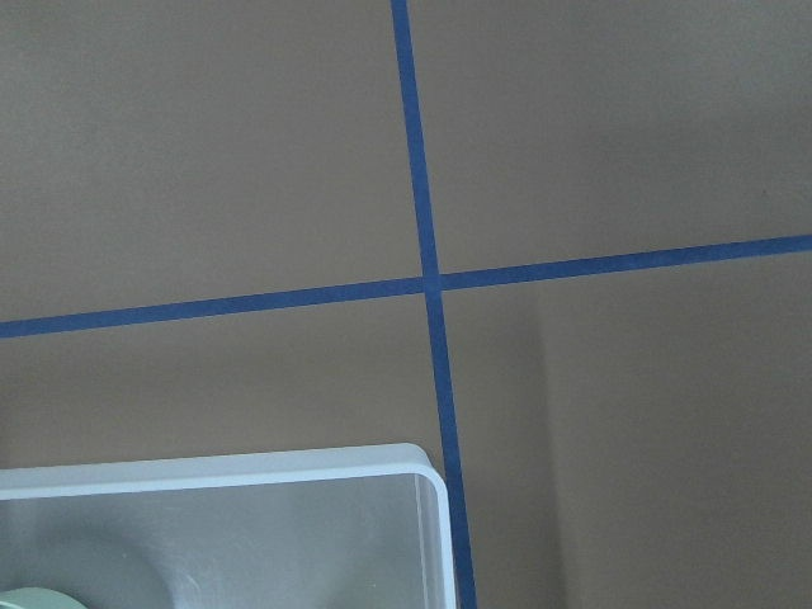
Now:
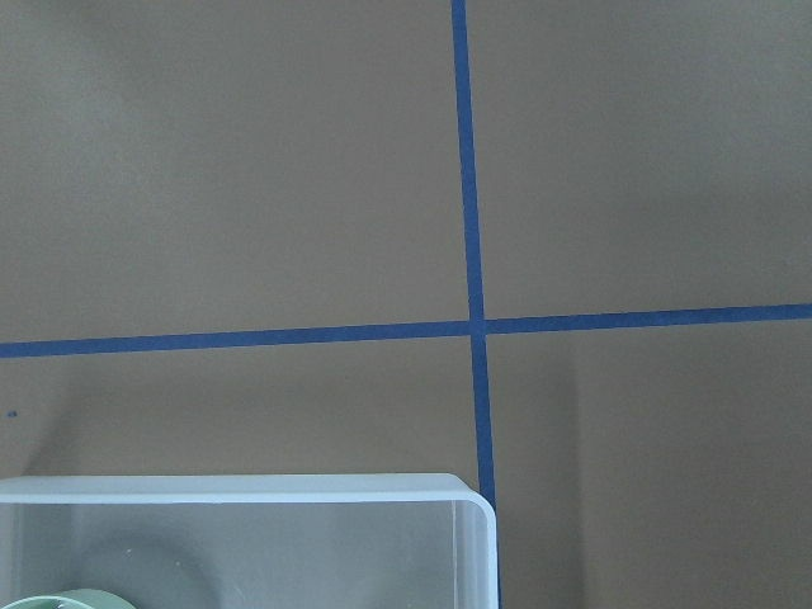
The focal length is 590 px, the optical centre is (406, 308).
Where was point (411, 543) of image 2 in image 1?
[373, 520]
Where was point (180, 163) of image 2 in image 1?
[97, 123]
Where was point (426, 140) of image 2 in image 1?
[365, 80]
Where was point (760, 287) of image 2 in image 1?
[739, 221]
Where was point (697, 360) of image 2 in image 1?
[672, 305]
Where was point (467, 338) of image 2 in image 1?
[421, 296]
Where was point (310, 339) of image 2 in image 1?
[251, 308]
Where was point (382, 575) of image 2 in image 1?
[344, 555]
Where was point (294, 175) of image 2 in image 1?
[222, 129]
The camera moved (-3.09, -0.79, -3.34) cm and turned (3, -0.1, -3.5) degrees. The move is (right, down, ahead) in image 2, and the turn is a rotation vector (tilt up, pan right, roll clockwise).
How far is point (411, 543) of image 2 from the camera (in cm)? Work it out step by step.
Match in image 1: (373, 520)
Lens distortion: small
With the camera's turn undone = (373, 520) rotated by (-3, 0.1, 3.5) degrees = (359, 553)
Parallax in x = 359 - 411 = -52 px
Pixels from centre = 359 - 406 = -47 px
Depth = (focal length * move right - pixels from centre * move ahead) / parallax = (590 * (-3.09) - (-47) * (-3.34)) / (-52) = (-1823.1 - 156.98) / (-52) = -1980.08 / (-52) = 38.1 cm
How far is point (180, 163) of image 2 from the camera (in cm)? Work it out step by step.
Match in image 1: (97, 123)
Lens distortion: small
With the camera's turn undone = (97, 123) rotated by (-3, 0.1, 3.5) degrees = (114, 138)
Parallax in x = 114 - 180 = -66 px
Pixels from centre = 114 - 406 = -292 px
Depth = (focal length * move right - pixels from centre * move ahead) / parallax = (590 * (-3.09) - (-292) * (-3.34)) / (-66) = (-1823.1 - 975.28) / (-66) = -2798.38 / (-66) = 42.4 cm
